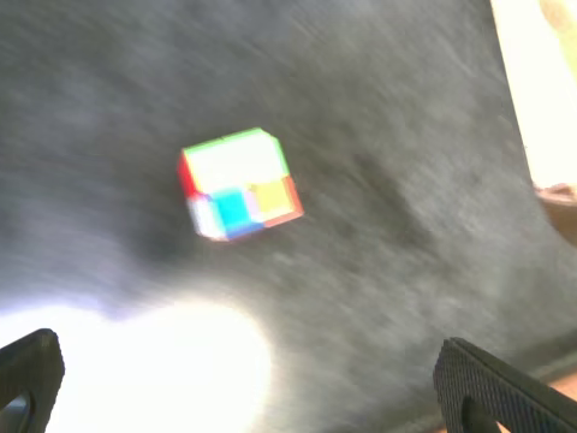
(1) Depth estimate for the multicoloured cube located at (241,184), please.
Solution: 229 millimetres
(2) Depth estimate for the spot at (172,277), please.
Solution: 257 millimetres
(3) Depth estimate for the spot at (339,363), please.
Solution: 294 millimetres
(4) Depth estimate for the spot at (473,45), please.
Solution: 366 millimetres
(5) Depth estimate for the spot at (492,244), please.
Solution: 352 millimetres
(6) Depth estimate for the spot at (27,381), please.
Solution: 76 millimetres
